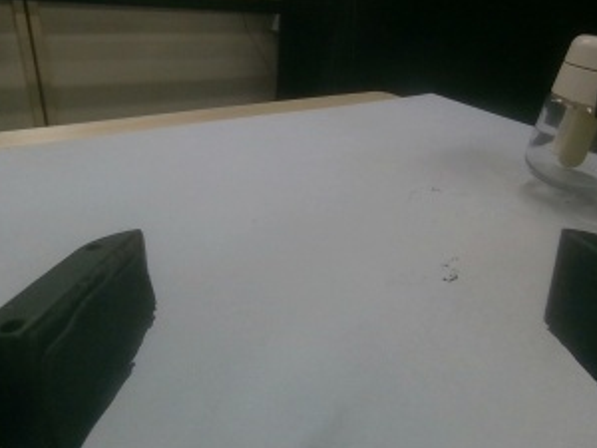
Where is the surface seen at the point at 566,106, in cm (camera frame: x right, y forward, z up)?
(21.5, 34.1, 9.4)

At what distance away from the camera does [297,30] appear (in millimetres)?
1594

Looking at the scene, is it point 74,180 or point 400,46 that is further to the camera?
point 400,46

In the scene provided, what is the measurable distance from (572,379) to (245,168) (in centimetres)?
27.0

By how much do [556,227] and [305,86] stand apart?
1.412m

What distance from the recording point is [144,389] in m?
0.174

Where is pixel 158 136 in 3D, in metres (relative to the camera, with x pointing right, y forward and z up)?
(-0.134, 0.412, 0.083)

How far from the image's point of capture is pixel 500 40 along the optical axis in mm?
786

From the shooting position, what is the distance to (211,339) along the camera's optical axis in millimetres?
200

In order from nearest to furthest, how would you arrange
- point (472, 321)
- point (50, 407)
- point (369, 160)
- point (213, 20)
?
point (50, 407) → point (472, 321) → point (369, 160) → point (213, 20)

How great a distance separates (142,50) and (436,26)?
3.257 ft

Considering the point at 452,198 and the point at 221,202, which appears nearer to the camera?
the point at 221,202

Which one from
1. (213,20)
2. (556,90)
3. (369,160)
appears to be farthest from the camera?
(213,20)

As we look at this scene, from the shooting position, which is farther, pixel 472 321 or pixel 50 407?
pixel 472 321

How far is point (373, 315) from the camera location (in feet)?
0.742

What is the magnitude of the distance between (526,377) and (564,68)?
0.877 ft

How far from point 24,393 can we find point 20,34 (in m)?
1.495

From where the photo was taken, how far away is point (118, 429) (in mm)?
158

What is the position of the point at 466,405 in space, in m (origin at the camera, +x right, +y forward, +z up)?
(0.072, 0.183, -0.077)

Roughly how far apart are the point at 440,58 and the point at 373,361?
0.893 metres

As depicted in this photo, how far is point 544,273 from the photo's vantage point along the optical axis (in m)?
0.280

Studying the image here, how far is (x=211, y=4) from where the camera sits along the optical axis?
4.869 ft

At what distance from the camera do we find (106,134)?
1.444 ft
